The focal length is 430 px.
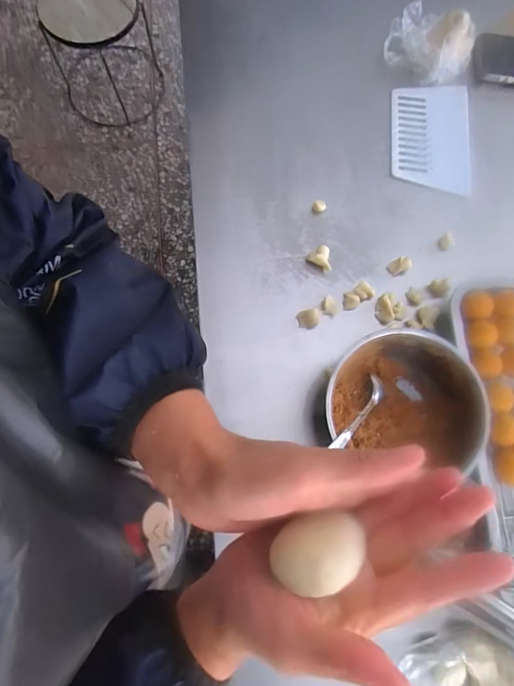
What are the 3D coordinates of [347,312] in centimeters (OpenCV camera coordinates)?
(12.1, -4.0, 58.0)

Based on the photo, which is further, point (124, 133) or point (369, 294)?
point (124, 133)

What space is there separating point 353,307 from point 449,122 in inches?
13.99

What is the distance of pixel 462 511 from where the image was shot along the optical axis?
0.192 m

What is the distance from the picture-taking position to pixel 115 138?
161.0cm

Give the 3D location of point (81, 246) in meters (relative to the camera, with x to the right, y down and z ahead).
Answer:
(-0.102, -0.056, 0.255)

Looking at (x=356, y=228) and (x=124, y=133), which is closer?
(x=356, y=228)

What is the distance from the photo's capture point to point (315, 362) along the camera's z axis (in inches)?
22.16

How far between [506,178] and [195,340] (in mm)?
725

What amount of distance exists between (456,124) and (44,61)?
1.674m

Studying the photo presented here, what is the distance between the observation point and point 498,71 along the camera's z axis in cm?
70.0

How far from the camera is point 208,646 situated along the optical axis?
0.711ft

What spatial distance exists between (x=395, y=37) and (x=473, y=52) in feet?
0.402

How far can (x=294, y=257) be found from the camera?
0.589 m

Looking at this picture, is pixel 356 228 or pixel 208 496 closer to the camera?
pixel 208 496

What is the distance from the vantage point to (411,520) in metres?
0.206

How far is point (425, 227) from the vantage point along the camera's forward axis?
61.5 centimetres

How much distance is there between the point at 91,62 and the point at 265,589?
1.989m

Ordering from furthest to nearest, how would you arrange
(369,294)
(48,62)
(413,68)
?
(48,62), (413,68), (369,294)

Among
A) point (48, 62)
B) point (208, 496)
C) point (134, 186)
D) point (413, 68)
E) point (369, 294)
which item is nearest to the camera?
point (208, 496)

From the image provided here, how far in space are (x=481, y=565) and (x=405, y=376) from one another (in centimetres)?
37.2

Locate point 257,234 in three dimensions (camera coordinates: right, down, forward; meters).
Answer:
(0.000, -0.149, 0.602)

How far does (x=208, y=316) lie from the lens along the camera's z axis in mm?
573
